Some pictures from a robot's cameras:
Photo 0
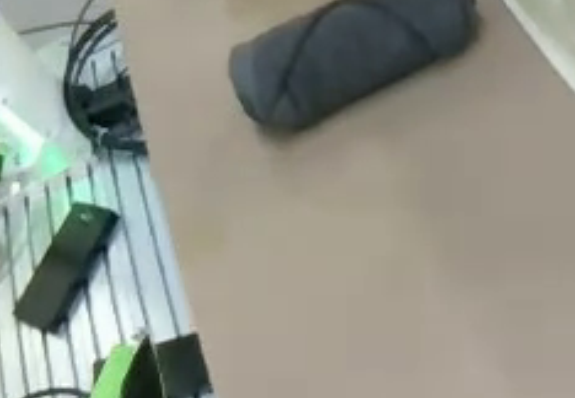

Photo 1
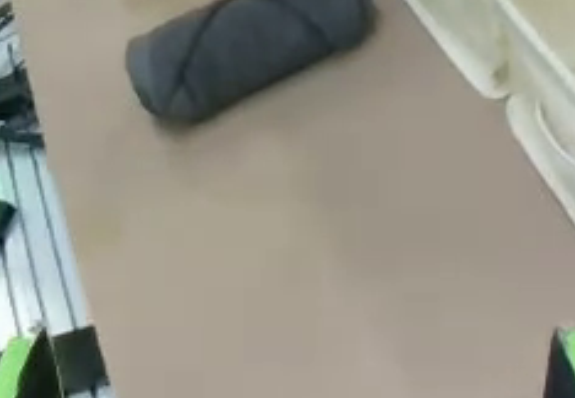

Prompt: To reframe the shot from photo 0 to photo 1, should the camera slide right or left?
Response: Right

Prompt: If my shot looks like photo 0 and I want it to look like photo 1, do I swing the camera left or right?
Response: Right

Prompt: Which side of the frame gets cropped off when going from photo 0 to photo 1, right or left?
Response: Left

